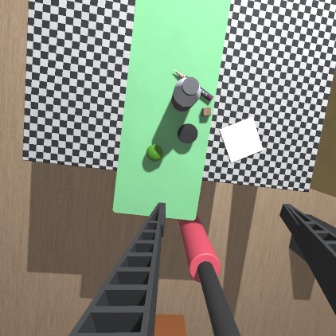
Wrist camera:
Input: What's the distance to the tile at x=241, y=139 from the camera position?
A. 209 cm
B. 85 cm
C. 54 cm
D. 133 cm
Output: C
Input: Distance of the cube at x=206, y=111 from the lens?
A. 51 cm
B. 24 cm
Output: A
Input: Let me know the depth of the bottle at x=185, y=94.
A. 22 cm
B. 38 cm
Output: B
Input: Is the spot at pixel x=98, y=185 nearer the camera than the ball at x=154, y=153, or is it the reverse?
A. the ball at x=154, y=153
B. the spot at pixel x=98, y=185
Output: A
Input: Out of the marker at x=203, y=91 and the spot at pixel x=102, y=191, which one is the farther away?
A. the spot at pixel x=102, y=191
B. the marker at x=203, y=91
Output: A
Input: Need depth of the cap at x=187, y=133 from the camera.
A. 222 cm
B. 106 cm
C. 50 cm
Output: C
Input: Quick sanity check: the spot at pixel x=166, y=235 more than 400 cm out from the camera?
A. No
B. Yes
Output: A
